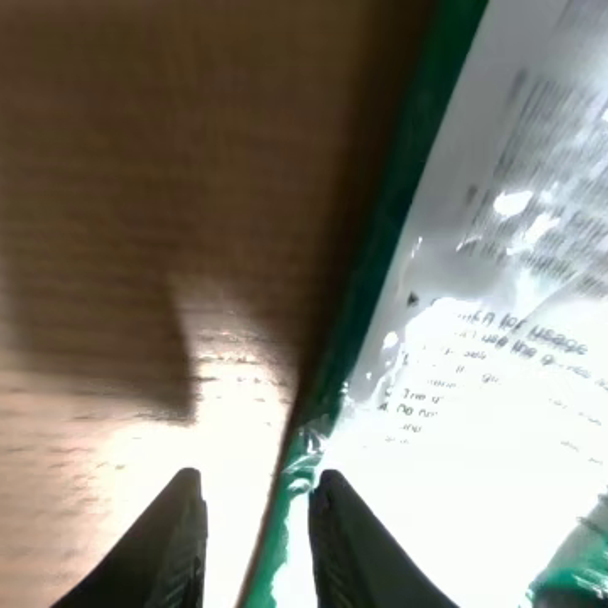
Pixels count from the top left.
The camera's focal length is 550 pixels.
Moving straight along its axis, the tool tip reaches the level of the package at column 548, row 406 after 2.2 cm.
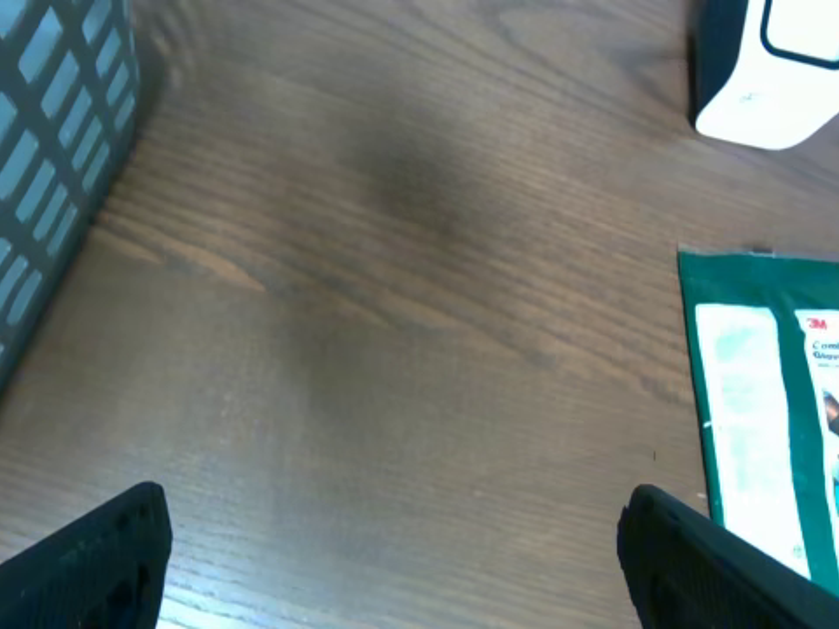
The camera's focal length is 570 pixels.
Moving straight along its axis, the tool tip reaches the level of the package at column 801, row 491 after 19.0 cm.
